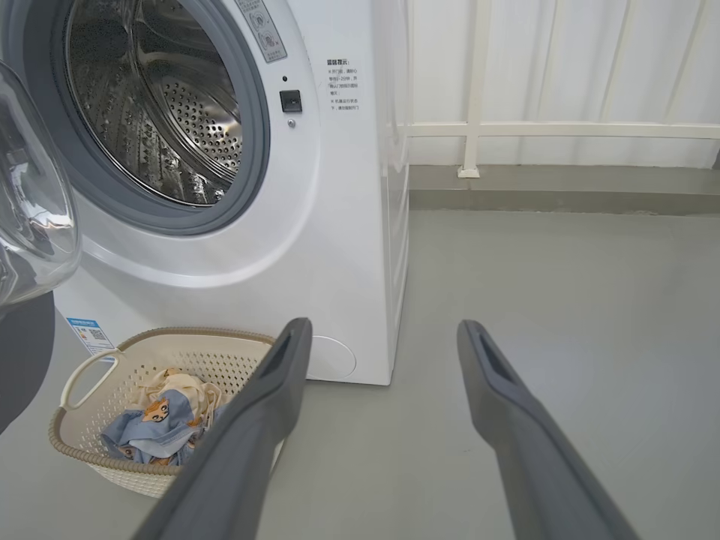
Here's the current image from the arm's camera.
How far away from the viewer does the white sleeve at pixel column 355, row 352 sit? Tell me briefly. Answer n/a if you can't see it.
n/a
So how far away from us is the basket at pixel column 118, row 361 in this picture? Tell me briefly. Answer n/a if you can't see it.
The basket at pixel column 118, row 361 is at a depth of 0.563 metres.
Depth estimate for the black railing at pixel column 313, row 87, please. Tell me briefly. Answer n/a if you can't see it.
n/a
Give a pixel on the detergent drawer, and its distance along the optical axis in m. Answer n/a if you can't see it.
n/a
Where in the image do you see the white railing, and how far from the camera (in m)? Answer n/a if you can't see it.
column 605, row 130, 1.061 metres
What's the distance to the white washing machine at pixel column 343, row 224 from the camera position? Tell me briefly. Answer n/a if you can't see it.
The white washing machine at pixel column 343, row 224 sits 0.445 metres from the camera.
